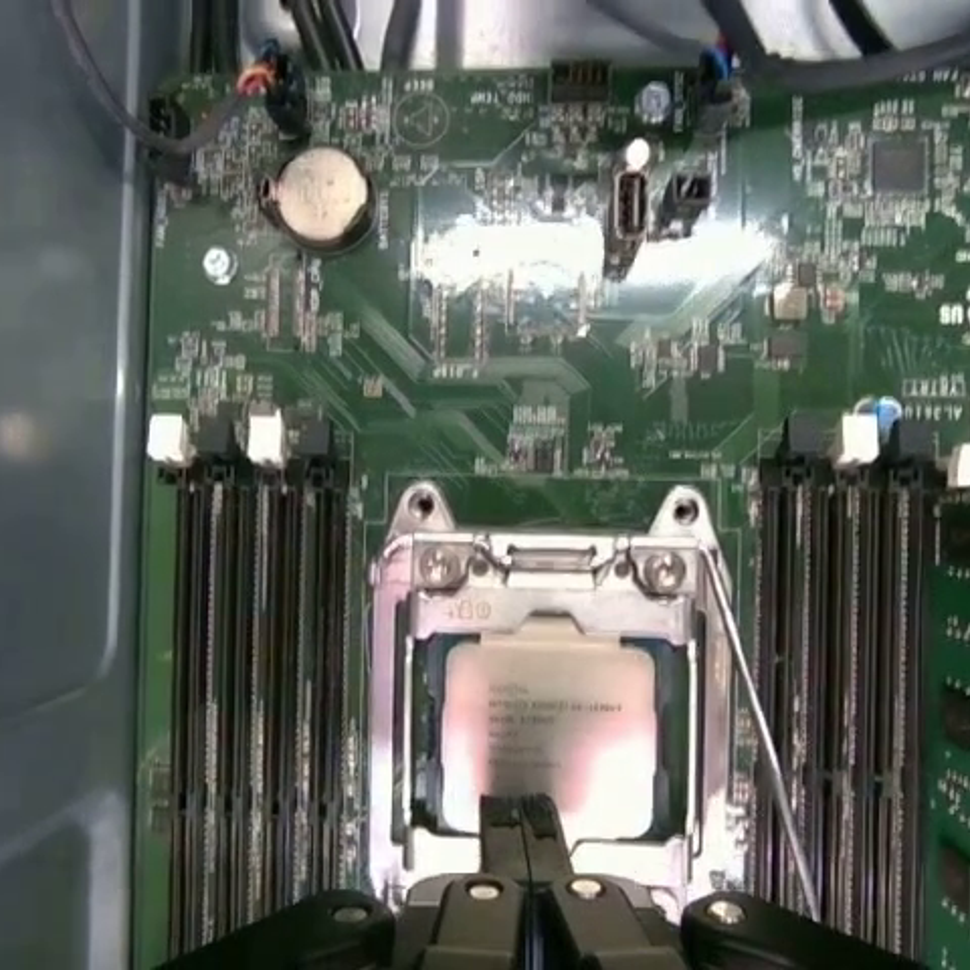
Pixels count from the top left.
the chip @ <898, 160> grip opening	1.2cm
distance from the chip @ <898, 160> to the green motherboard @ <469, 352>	10.0cm
